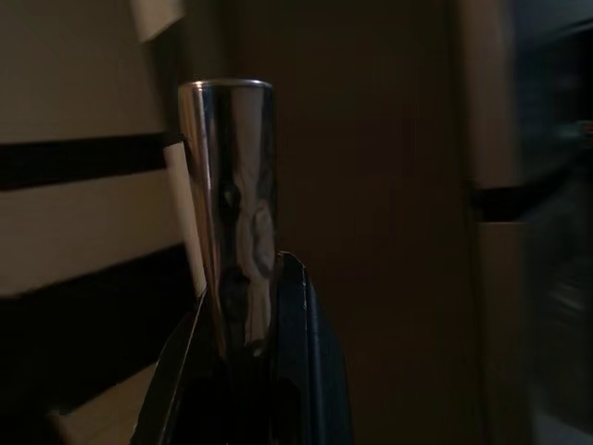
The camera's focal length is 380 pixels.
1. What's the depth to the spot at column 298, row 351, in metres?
Approximately 0.067 m.
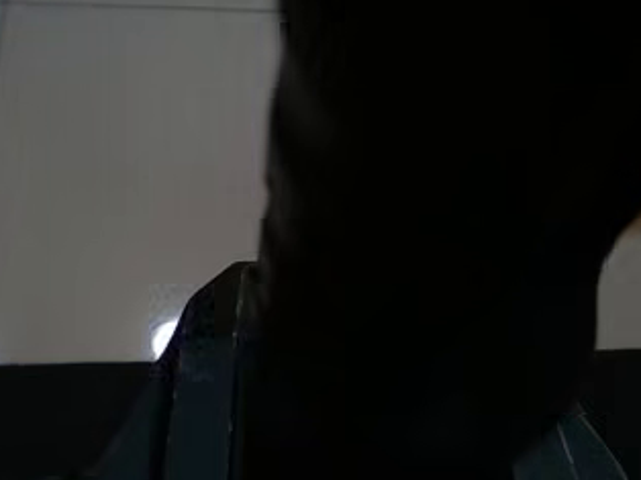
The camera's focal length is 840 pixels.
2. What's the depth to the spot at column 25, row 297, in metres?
Approximately 0.950 m.
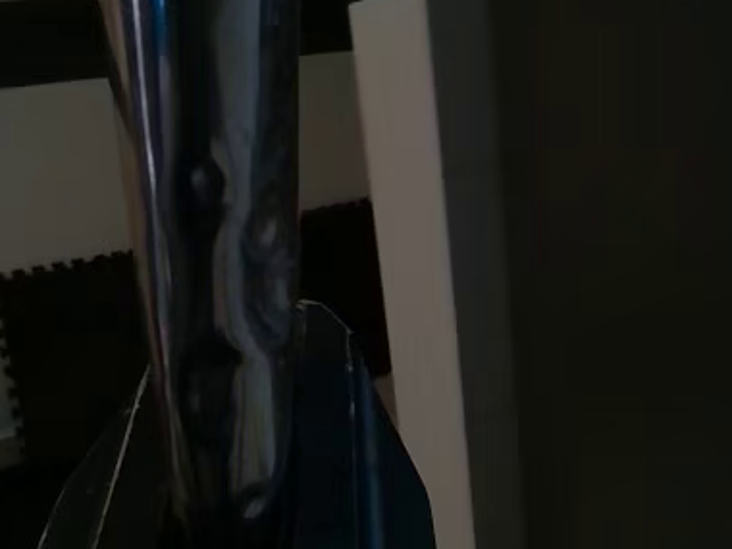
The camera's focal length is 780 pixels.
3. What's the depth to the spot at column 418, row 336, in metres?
Approximately 0.892 m.
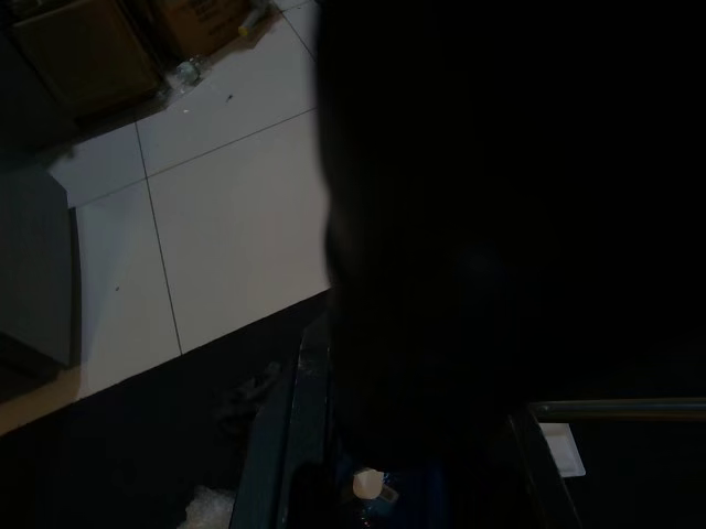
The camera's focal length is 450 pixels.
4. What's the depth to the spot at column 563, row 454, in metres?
Approximately 0.634 m.
